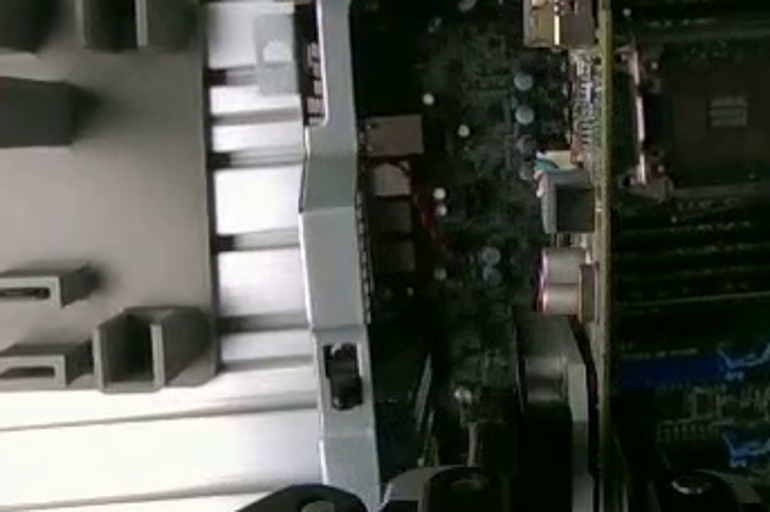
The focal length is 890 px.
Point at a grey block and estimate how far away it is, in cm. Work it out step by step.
Position in the image: (147, 346)
Endpoints: (95, 350), (216, 350)
Apparent span = 216 - 95 = 121 px
Real span ≈ 5.6 cm
Distance from the camera = focal length · real span / apparent span = 890 · 5.6 / 121 = 41.2 cm
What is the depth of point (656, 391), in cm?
41.1
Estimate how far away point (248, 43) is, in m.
0.42
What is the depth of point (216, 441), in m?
0.43
